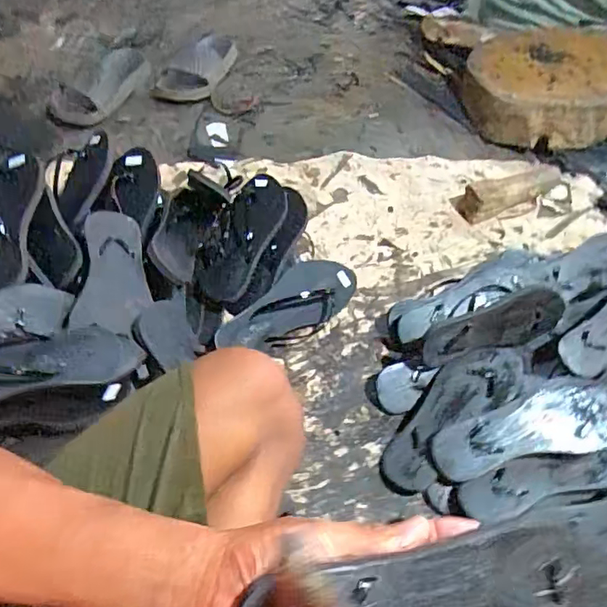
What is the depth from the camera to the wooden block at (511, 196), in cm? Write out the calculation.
Edge pixels: (455, 209), (560, 174)
Actual size across the view: about 21.0 cm
Size in the image = sqrt((560 - 455)^2 + (209 - 174)^2) = 111 px
Focal length: about 530 px
Depth = focal length * actual size / size in the image = 530 * 21.0 / 111 = 100.3 cm
